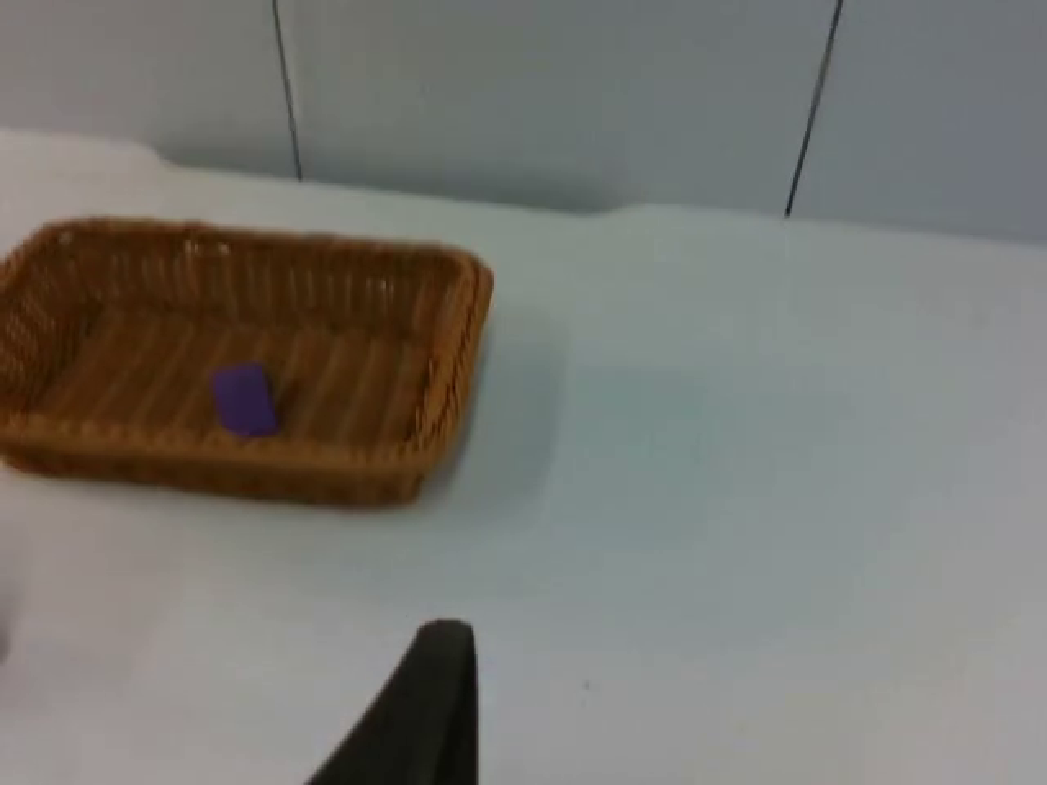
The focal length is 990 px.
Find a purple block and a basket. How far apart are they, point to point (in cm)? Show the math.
Purple block: pixel (242, 398), depth ≈ 56.5 cm
Basket: pixel (444, 376), depth ≈ 54.0 cm
Gap across the image ≈ 11.6 cm
Depth gap = 56.5 − 54.0 = 2.5 cm
Distance = √(gap across the image² + depth gap²) = √(11.6² + 2.5²) = 11.9 cm
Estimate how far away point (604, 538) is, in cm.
52.7
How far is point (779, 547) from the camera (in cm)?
52.7
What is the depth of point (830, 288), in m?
0.714
